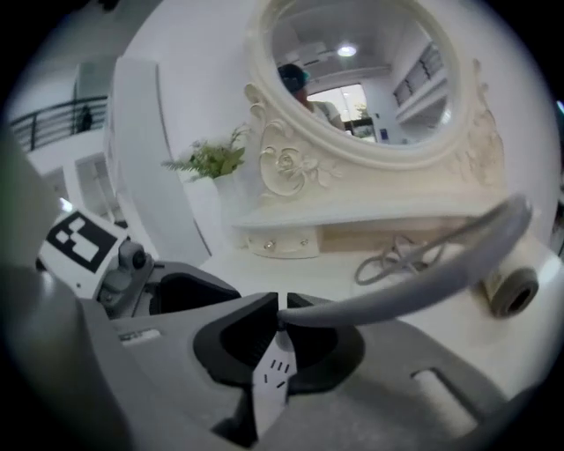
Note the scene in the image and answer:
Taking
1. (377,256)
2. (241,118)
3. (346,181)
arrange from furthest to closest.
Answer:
(241,118) > (346,181) > (377,256)

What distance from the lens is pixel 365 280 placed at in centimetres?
17.5

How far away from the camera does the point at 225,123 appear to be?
1.083 feet

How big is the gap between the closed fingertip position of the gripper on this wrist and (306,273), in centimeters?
12.8

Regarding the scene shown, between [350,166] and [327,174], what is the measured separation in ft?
0.17

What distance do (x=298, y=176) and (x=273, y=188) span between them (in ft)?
0.24

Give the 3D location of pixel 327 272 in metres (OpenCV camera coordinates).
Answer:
(0.074, 0.080, 0.212)

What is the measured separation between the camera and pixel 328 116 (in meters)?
0.24

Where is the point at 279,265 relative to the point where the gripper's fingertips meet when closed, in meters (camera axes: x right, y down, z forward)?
(0.000, 0.027, 0.152)

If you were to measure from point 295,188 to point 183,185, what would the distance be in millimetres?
594

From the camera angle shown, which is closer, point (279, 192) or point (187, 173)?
point (279, 192)

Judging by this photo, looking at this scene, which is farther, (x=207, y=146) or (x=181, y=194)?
(x=181, y=194)

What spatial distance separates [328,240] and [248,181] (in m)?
0.29

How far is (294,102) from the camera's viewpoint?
223mm

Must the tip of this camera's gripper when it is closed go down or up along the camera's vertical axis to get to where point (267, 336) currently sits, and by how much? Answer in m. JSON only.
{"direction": "down", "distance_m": 0.034}

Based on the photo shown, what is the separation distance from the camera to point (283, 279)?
220 mm

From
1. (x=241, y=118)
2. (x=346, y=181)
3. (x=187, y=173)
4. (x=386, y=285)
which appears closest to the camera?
(x=386, y=285)

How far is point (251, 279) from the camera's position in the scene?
0.24m

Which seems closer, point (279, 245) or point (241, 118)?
point (279, 245)

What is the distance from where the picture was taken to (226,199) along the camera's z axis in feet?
1.10

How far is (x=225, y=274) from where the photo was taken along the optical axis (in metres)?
0.27

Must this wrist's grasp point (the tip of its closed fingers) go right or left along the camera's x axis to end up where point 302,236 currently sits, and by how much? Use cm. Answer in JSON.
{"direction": "right", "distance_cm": 4.2}

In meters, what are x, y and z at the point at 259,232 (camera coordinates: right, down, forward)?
(-0.049, 0.014, 0.268)

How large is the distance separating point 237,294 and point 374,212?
22.0 centimetres

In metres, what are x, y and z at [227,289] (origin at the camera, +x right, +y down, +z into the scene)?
(-0.068, 0.079, 0.147)

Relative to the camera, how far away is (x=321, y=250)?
0.891 feet

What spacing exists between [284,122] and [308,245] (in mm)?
272
